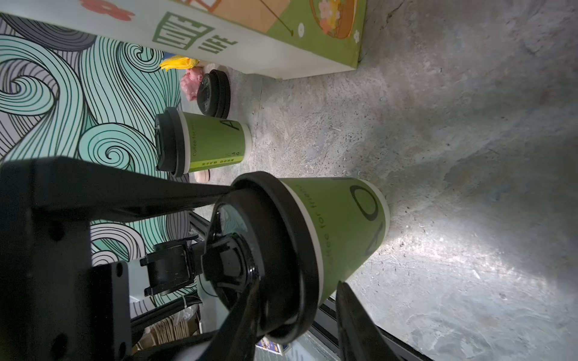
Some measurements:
Input: Find out if the spare lids at (214, 93) is farther than 80 centimeters from the camera
Yes or no?
Output: No.
Input: Could you figure out which of point (489, 98) and point (312, 106) is farther away?
Output: Point (312, 106) is farther.
Input: Do you think point (208, 268) or point (162, 118) is closer to the camera?
Output: Point (208, 268), I think.
Input: Give me the range from the camera to point (342, 207).
Output: The depth is 11.8 centimeters.
Input: How much more remote from the camera is point (113, 126) than point (125, 289)?
Output: by 46.4 centimeters
Input: Tell me the distance between the spare lids at (214, 93) and point (125, 289).
Output: 31.7 centimeters or so.
